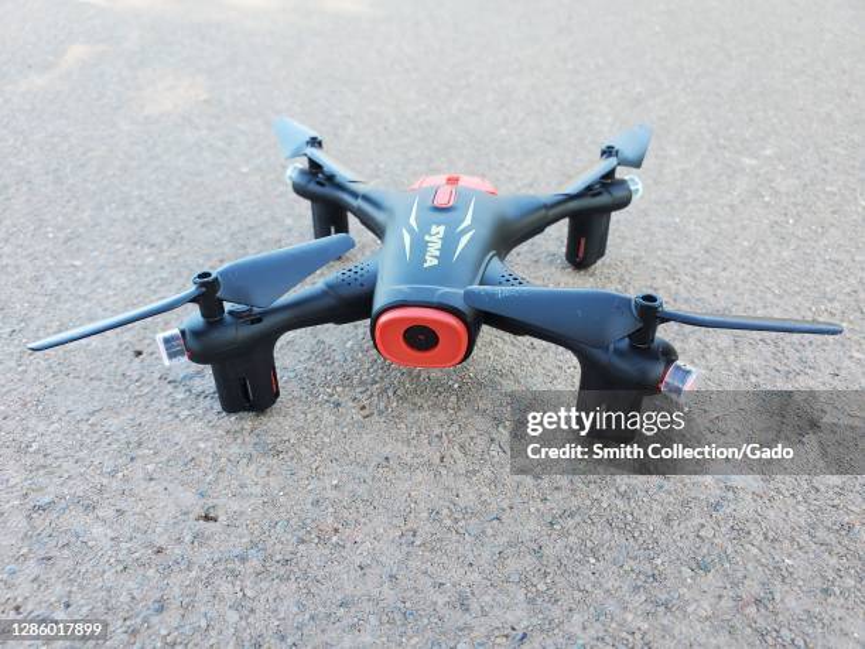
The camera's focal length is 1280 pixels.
Operator: Guess the length of the drone camera.
Robot: 27 millimeters
Operator: how far apart the drone camera at pixel column 421, row 337 and the quadcopter propeller at pixel column 611, row 314
Robot: 56 millimeters
Operator: What's the drone landing leg at pixel column 248, row 379's width?
Robot: 20 millimeters
Operator: How long is the quadcopter propeller at pixel column 611, row 314 please?
Robot: 104 millimeters
Operator: Give me the longest visible dimension of the drone.
Robot: 238 millimeters
